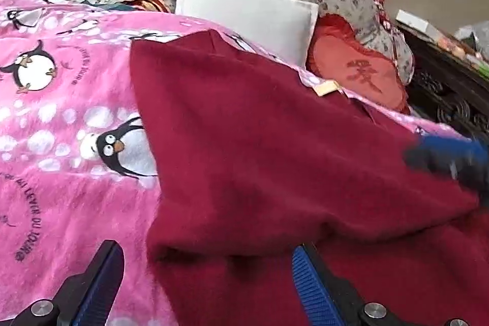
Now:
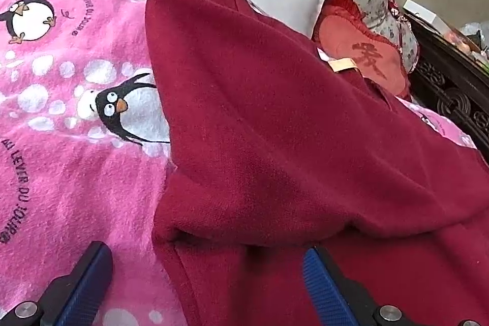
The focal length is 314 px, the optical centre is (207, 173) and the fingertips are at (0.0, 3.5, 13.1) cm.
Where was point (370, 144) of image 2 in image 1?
[350, 155]
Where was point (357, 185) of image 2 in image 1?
[337, 192]
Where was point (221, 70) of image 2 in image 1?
[200, 106]
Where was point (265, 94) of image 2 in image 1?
[241, 122]
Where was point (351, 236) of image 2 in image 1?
[339, 242]
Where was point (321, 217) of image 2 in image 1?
[299, 224]
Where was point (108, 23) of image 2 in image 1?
[103, 72]
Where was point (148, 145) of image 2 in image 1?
[144, 179]
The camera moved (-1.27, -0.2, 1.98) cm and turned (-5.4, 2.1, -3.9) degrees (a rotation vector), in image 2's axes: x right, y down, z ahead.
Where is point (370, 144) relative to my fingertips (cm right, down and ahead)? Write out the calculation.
Match in image 1: (350, 155)
Lens distortion: too large to triangulate
Depth ≈ 15.7 cm
Right of the camera ≈ 9.0 cm
Down from the camera ≈ -1.6 cm
From the fingertips = (right, down, depth) − fingertips = (9.0, -1.6, 15.7) − (0.0, 3.5, 13.1) = (9.0, -5.1, 2.6) cm
Between the fingers? no
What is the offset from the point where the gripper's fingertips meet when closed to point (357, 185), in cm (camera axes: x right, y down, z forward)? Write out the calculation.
Match in image 1: (337, 192)
Lens distortion: too large to triangulate
Depth ≈ 15.4 cm
Right of the camera ≈ 8.0 cm
Down from the camera ≈ 0.6 cm
From the fingertips = (right, down, depth) − fingertips = (8.0, 0.6, 15.4) − (0.0, 3.5, 13.1) = (8.0, -2.9, 2.3) cm
Between the fingers? no
